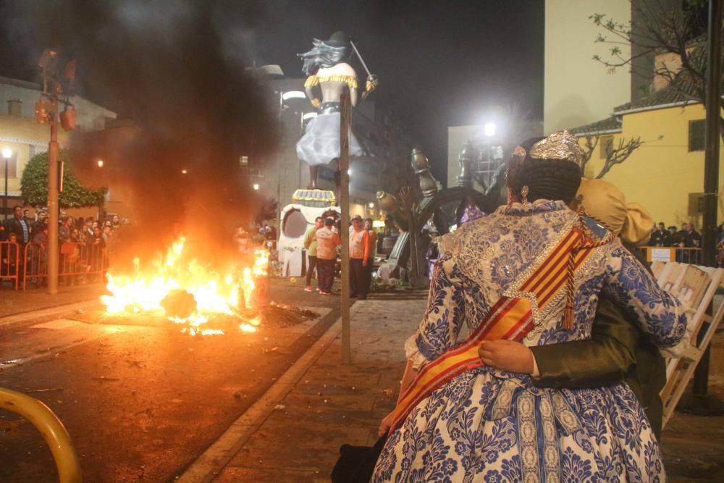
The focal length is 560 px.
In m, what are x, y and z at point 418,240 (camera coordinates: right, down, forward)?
(1.62, -0.04, 16.34)

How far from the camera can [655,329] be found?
76.4 inches

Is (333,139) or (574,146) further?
(333,139)

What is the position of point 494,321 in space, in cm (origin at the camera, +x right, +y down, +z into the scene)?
(45, 27, 191)

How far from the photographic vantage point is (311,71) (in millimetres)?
21859

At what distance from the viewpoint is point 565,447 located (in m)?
1.72

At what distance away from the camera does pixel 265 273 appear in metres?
9.80

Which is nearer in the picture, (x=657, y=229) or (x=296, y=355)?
(x=296, y=355)

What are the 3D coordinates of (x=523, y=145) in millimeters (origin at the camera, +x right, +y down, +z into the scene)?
(623, -373, 2186)

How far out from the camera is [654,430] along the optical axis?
2197 millimetres

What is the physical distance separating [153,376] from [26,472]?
237 cm

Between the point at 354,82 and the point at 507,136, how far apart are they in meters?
17.7

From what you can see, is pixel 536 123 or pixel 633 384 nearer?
pixel 633 384

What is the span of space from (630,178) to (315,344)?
2697cm

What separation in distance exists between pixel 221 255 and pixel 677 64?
85.6 feet

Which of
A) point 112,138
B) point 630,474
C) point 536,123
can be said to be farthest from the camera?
point 536,123

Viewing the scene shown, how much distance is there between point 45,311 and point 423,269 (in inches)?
381

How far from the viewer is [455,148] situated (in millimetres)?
54562

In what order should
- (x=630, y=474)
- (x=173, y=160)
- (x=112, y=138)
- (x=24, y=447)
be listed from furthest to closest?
(x=112, y=138), (x=173, y=160), (x=24, y=447), (x=630, y=474)

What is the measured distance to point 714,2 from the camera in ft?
18.8

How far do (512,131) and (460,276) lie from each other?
36.4 metres

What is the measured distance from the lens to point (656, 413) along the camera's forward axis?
86.0 inches

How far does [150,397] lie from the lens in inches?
210
